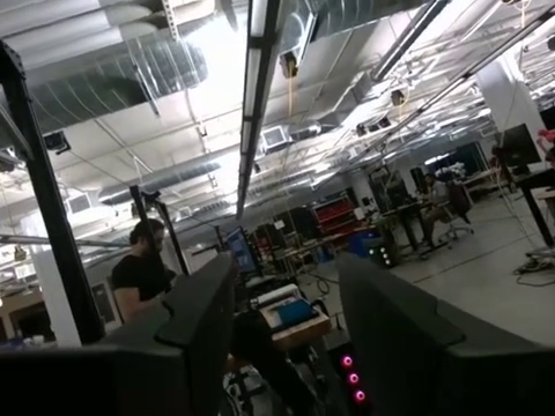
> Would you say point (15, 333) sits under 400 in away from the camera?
Yes
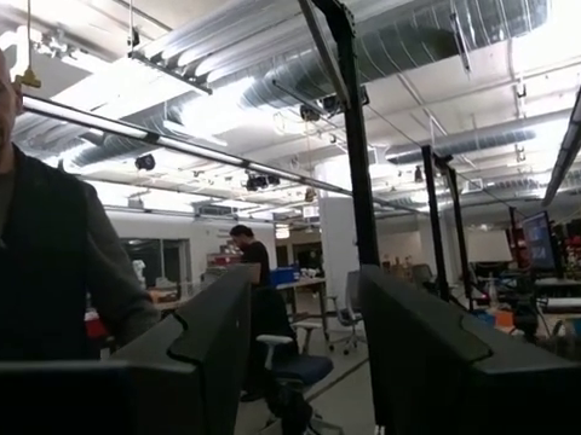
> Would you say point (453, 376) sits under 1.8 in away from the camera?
No
